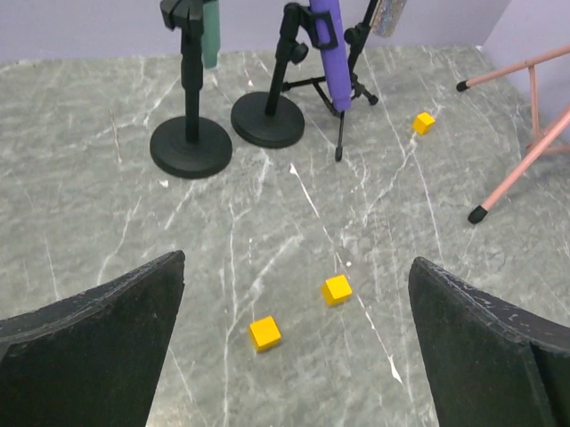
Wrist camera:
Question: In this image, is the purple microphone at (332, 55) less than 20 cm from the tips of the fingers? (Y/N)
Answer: N

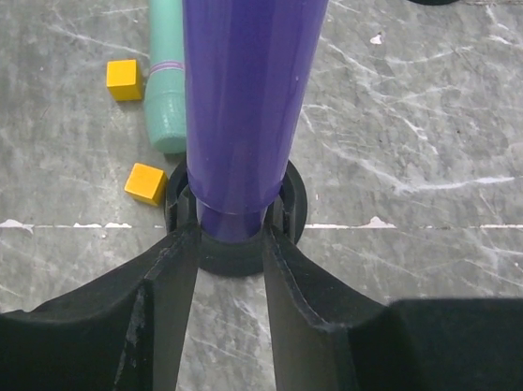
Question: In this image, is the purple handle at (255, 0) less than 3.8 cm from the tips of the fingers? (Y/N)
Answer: N

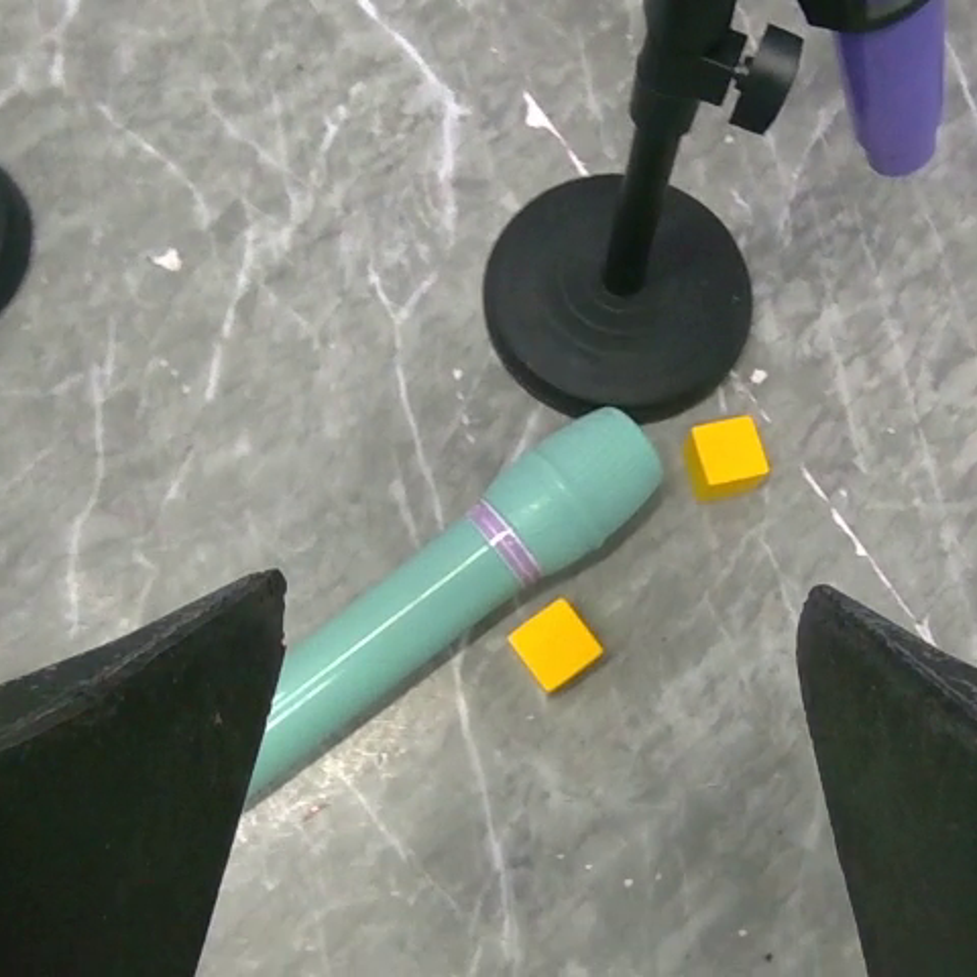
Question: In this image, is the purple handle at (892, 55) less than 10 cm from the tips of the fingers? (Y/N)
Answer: N

